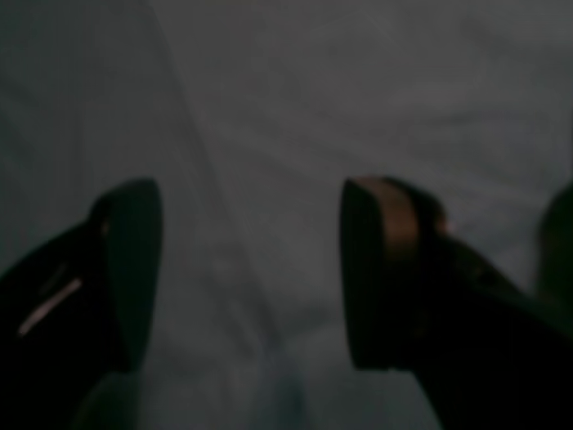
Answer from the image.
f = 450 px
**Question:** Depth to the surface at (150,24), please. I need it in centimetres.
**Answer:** About 17.3 centimetres.

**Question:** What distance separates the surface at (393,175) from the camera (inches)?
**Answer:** About 7.4 inches.

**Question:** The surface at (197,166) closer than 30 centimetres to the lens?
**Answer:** Yes.

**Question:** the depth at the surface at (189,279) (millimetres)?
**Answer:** About 165 millimetres.

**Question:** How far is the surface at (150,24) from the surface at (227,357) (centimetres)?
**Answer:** About 13.0 centimetres.

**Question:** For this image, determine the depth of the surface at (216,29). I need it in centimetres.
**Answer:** About 17.9 centimetres.

